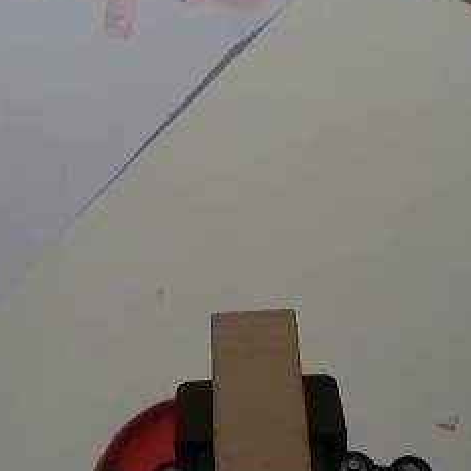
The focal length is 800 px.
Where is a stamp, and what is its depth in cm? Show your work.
Pixel: (258, 425)
Edges: (211, 440), (308, 435)
Size in pixels = sqrt((308 - 211)**2 + (440 - 435)**2) = 97 px
Physical size ~ 1.8 cm
Distance from the camera = focal length * physical size / size in pixels = 800 * 1.8 / 97 = 14.8 cm
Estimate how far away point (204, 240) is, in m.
0.294
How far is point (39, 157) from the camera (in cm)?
31.1
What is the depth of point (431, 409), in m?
0.259
